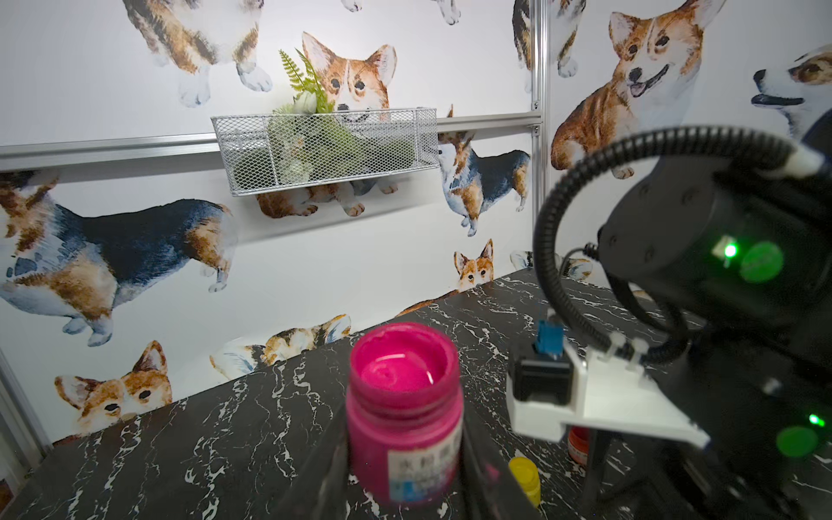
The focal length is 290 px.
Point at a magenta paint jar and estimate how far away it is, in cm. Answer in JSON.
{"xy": [423, 391], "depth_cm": 6.8}
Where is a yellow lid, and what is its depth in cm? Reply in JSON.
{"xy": [524, 470], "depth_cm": 30.3}
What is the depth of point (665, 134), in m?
0.108
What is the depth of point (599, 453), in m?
0.199
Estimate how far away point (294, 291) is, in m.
0.636
